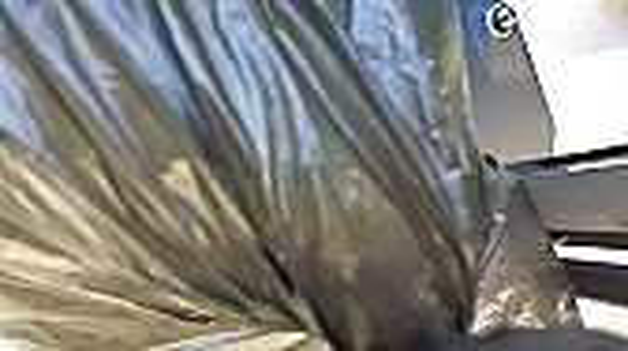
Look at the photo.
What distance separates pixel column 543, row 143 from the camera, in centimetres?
The camera is separated from pixel column 543, row 143 by 54.6 cm.

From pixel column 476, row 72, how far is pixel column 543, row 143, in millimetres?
Pixel column 476, row 72 and pixel column 543, row 143 are 160 mm apart.

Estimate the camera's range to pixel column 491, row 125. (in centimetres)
Pixel column 491, row 125 appears at a camera distance of 53.3 cm.

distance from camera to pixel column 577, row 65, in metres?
From the lens, pixel column 577, row 65 is about 1.099 m away.

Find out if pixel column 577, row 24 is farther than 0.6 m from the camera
yes

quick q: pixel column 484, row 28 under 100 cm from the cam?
yes

